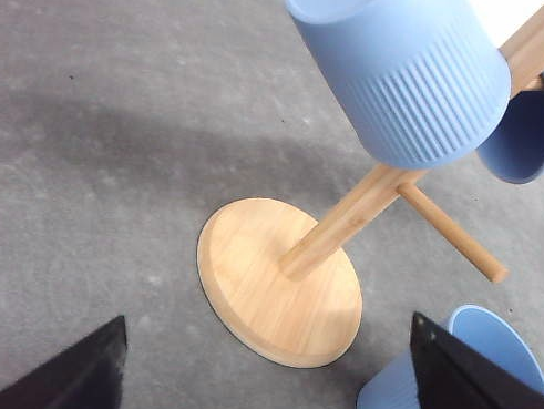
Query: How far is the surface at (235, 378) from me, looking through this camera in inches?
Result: About 13.4 inches
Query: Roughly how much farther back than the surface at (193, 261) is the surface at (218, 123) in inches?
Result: About 4.8 inches
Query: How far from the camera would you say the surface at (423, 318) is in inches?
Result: About 5.1 inches
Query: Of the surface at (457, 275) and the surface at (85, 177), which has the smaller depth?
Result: The surface at (85, 177)
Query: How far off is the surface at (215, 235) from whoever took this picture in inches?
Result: About 15.5 inches
